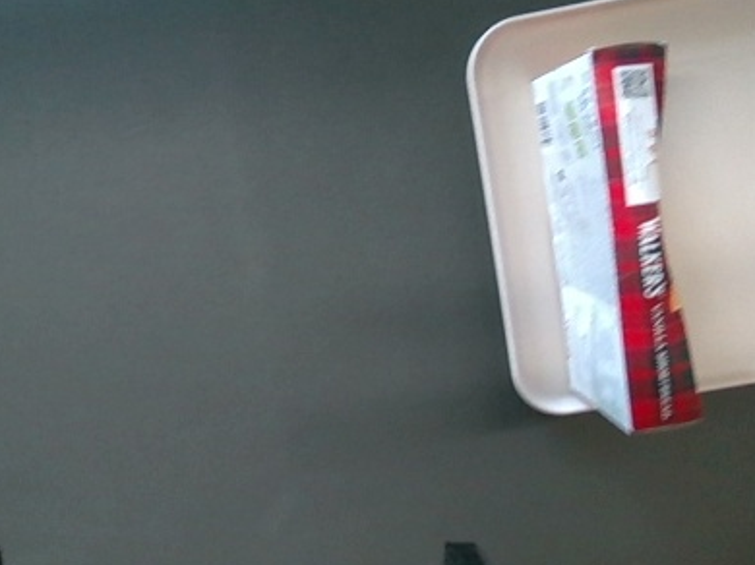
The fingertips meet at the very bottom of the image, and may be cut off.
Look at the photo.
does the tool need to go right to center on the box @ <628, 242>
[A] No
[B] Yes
[B]
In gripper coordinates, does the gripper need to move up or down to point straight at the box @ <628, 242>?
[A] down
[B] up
[B]
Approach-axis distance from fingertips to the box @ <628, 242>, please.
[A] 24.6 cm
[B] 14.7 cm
[A]
